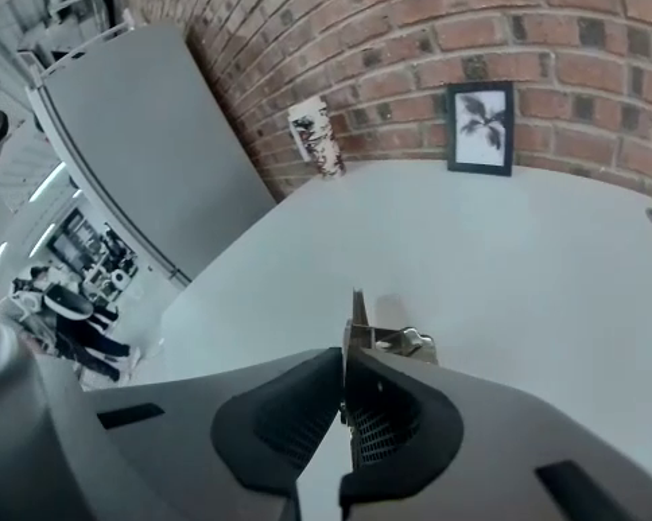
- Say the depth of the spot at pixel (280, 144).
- I'd say 65.4 cm.
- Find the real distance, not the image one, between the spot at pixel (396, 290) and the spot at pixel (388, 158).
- It's about 36.2 cm.
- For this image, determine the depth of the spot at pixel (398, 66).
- I'd say 26.1 cm.
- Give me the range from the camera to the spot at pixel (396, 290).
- About 20.2 cm.
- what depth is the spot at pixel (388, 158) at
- The camera is 43.0 cm from the spot at pixel (388, 158).
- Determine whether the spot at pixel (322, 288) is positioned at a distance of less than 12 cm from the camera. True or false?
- False.
